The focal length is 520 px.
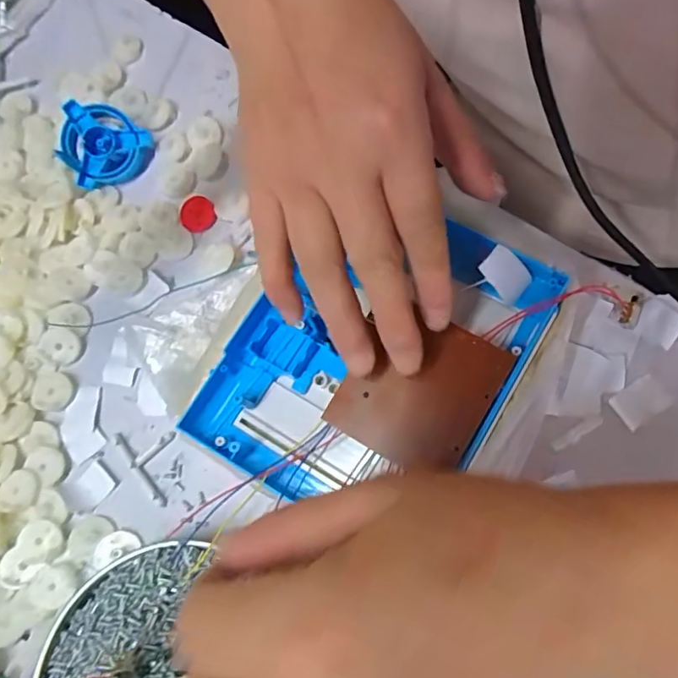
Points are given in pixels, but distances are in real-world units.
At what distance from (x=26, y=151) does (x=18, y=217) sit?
0.172 ft

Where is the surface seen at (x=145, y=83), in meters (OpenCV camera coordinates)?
(-0.129, -0.178, 0.396)

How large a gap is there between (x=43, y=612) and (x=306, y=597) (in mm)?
252

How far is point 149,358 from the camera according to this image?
311mm

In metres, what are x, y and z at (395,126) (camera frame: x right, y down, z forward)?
(0.022, -0.075, 0.187)

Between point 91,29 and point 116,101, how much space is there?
0.244 feet

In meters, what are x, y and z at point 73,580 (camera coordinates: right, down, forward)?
(-0.139, 0.132, 0.296)

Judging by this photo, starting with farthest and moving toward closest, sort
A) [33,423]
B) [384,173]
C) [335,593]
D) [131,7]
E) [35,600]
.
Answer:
[131,7] > [33,423] > [35,600] > [384,173] > [335,593]

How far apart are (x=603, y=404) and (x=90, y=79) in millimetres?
404

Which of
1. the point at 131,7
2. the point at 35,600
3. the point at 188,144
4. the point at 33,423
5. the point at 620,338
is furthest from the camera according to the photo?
the point at 131,7

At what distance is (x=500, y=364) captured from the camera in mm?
237

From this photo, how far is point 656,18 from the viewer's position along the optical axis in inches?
6.90

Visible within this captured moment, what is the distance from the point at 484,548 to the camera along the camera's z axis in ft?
0.373

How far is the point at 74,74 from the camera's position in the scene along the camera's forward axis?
40.3 cm

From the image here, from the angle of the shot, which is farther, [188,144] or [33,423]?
[188,144]

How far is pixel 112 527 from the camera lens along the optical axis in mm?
304

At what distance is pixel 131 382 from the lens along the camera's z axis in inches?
12.97

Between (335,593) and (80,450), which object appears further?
(80,450)

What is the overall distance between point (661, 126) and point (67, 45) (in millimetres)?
413

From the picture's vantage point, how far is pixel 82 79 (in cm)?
40.0

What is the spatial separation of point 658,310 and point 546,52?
0.149m

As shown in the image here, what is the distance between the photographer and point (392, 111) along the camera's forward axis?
0.611ft

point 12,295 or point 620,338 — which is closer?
point 620,338
